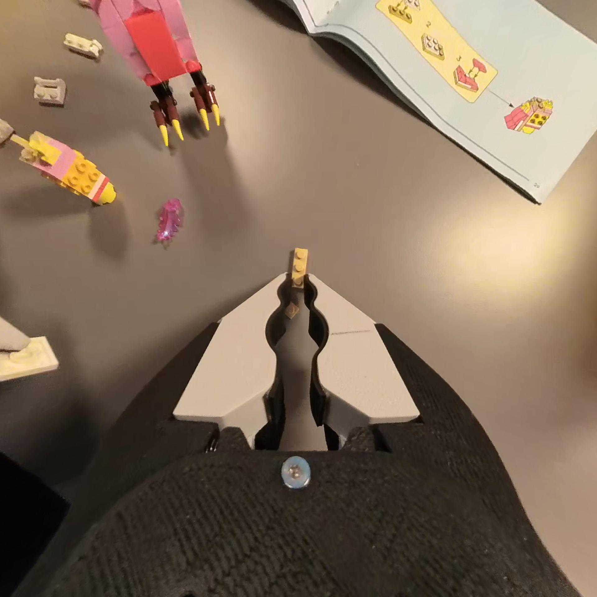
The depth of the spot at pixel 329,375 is 3.0in.
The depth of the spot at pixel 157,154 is 6.4in.
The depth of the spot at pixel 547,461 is 5.8in.
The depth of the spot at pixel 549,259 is 6.3in.
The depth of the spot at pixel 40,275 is 6.0in.
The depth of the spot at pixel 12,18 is 6.7in.
